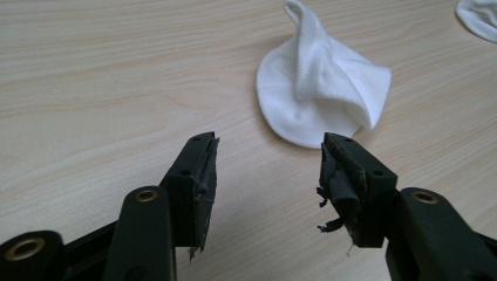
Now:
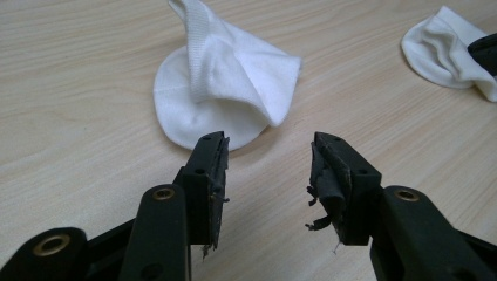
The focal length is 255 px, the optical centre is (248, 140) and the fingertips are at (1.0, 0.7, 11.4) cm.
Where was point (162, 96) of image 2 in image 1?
[266, 91]
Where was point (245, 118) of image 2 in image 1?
[340, 119]
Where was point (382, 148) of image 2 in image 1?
[463, 161]
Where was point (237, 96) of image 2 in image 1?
[347, 97]
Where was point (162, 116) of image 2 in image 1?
[267, 110]
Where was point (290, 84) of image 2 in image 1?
[382, 92]
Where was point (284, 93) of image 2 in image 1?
[377, 99]
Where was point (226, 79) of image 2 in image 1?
[336, 81]
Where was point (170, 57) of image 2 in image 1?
[269, 57]
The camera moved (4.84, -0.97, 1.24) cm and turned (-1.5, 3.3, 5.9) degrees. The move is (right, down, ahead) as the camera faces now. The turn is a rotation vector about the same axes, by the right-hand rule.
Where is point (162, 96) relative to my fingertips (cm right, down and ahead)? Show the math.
Match in image 1: (266, 91)
Lens distortion: small
With the camera's turn undone = (266, 91) rotated by (1.5, -3.3, -5.9) degrees = (246, 83)
Parallax in x = 246 - 162 = 84 px
Pixels from centre = 246 - 248 = -2 px
Depth = (focal length * move right - pixels from centre * move ahead) / parallax = (255 * 4.84 - (-2) * 1.24) / 84 = (1234.2 - (-2.48)) / 84 = 1236.68 / 84 = 14.7 cm
Right of the camera = (x - centre x) * depth / focal length = (162 - 248) * 14.7 / 255 = -5.0 cm
Down from the camera = (y - centre y) * depth / focal length = (96 - 140) * 14.7 / 255 = -2.5 cm
Offset = (right, down, depth) - fingertips = (-5.0, -2.5, 14.7) - (1.0, 0.7, 11.4) = (-6.0, -3.2, 3.3) cm
Between the fingers? no
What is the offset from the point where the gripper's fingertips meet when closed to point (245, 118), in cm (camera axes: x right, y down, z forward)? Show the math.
Match in image 1: (340, 119)
Lens distortion: small
With the camera's turn undone = (340, 119) rotated by (1.5, -3.3, -5.9) degrees = (321, 104)
Parallax in x = 321 - 245 = 76 px
Pixels from centre = 321 - 248 = 73 px
Depth = (focal length * move right - pixels from centre * move ahead) / parallax = (255 * 4.84 - 73 * 1.24) / 76 = (1234.2 - 90.52) / 76 = 1143.68 / 76 = 15.0 cm
Right of the camera = (x - centre x) * depth / focal length = (245 - 248) * 15.0 / 255 = -0.2 cm
Down from the camera = (y - centre y) * depth / focal length = (118 - 140) * 15.0 / 255 = -1.3 cm
Offset = (right, down, depth) - fingertips = (-0.2, -1.3, 15.0) - (1.0, 0.7, 11.4) = (-1.2, -2.0, 3.6) cm
Between the fingers? no
